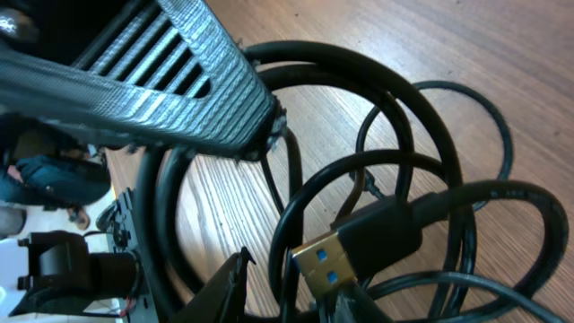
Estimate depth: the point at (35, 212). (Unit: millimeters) 2127
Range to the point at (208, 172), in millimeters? 439
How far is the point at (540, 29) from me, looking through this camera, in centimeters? 27.3
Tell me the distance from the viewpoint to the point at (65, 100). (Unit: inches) 2.6
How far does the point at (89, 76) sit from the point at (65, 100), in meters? 0.008
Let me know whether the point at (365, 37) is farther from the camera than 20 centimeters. yes
